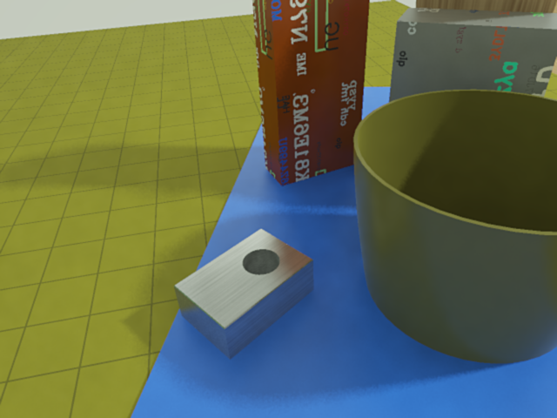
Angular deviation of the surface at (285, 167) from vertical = 0°
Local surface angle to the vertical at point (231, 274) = 90°
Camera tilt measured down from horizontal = 36°
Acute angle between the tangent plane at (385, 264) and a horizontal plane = 82°
